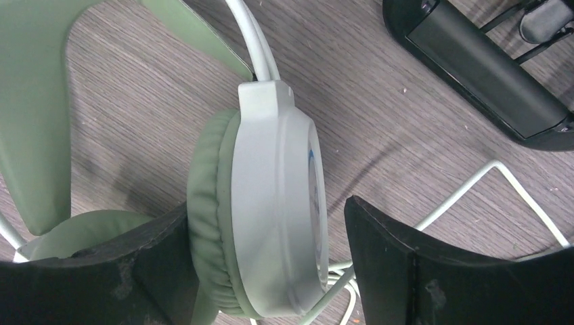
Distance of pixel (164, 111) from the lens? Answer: About 187 mm
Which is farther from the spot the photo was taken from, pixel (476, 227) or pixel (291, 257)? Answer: Pixel (476, 227)
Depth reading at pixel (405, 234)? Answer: About 91 mm
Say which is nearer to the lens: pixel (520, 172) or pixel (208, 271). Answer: Pixel (208, 271)
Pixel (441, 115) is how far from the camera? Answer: About 175 mm
